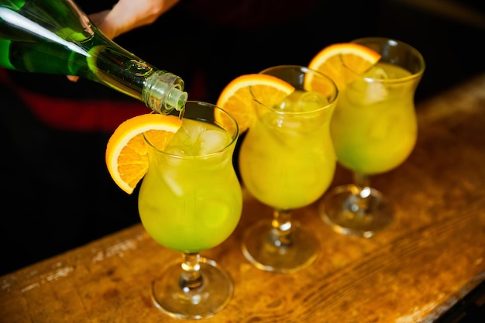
- the glass rim at (202, 120) actual length: 6.9 cm
- the glass foot base at (194, 296) distance from viewpoint: 74.9 cm
- the bottle pourer spout breadth: 3.0 cm
- the cocktail glass at (193, 210) est. width: 7.9 cm
- Euclidean distance the glass rim at (202, 120) to the bottle pourer spout at (164, 92): 7.4 cm
- the glass foot base at (194, 296) physical width: 6.9 cm
